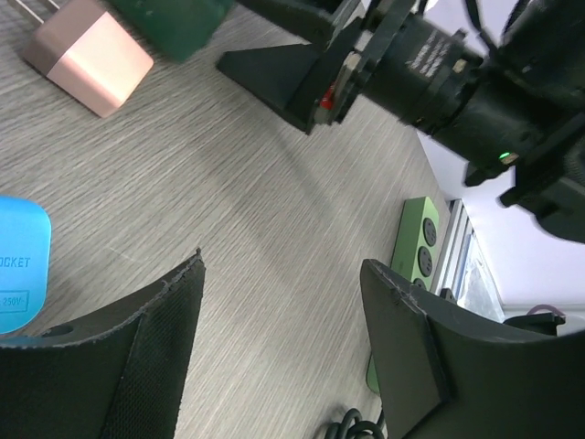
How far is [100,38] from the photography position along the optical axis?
0.589 feet

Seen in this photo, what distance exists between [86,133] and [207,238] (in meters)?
0.09

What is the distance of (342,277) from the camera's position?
34.5cm

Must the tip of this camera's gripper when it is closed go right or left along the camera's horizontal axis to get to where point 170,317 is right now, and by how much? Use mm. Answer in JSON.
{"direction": "left", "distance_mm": 32}

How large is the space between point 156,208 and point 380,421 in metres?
0.29

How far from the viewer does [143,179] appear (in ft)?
0.69

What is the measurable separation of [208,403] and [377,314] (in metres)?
0.15

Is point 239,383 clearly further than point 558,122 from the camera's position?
Yes

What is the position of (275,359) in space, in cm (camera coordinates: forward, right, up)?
(26.5, -1.3, -10.2)

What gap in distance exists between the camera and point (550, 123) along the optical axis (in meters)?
0.20

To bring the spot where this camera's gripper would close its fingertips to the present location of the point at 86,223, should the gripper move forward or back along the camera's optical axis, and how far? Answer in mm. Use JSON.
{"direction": "forward", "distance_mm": 35}

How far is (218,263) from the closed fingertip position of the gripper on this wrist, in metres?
0.10

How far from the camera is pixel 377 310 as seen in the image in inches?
4.85

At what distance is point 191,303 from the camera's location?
0.13 metres

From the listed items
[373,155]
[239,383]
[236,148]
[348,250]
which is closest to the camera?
[239,383]

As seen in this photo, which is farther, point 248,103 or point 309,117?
point 248,103

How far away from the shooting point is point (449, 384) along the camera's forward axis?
0.234 feet

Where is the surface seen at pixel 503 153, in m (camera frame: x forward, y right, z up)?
(0.213, 0.126, 0.041)

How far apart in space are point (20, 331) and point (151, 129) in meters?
0.13

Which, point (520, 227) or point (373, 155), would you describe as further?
point (520, 227)

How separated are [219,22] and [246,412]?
9.72 inches

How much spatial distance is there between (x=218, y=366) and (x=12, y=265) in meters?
0.13

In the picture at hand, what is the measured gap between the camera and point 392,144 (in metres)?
0.48

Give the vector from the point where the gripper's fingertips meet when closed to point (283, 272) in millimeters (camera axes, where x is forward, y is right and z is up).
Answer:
(137, -4, -22)

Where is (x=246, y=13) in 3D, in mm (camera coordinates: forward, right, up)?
(305, -40, 178)

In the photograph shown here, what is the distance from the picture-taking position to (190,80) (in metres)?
0.25

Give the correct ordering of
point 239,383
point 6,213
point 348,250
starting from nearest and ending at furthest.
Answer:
point 6,213 < point 239,383 < point 348,250
